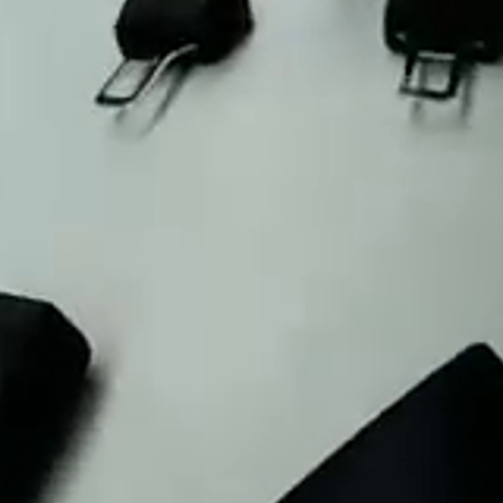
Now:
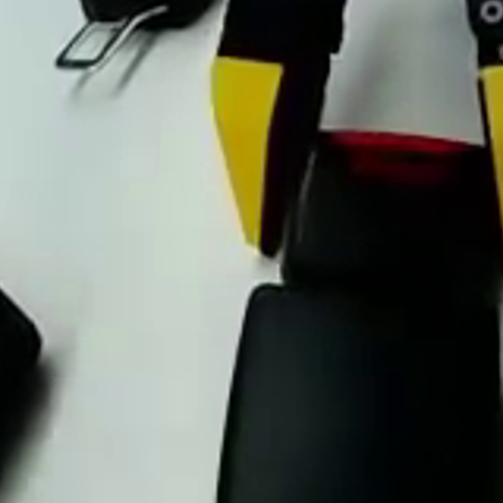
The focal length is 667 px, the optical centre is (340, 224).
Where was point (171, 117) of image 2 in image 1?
[204, 146]
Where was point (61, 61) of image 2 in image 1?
[99, 98]
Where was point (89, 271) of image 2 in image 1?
[133, 291]
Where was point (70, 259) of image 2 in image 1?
[116, 280]
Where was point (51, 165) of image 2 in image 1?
[97, 194]
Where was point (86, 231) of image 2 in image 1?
[130, 254]
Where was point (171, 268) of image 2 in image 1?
[206, 287]
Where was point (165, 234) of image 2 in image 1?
[200, 256]
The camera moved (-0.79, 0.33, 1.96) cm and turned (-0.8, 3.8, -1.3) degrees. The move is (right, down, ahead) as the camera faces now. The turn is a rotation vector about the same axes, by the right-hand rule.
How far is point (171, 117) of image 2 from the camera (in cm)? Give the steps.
Match in image 1: (204, 146)
Lens distortion: too large to triangulate
Depth by eye ≈ 20.7 cm
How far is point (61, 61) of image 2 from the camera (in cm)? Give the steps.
Match in image 1: (99, 98)
Lens distortion: too large to triangulate
Depth by eye ≈ 22.0 cm
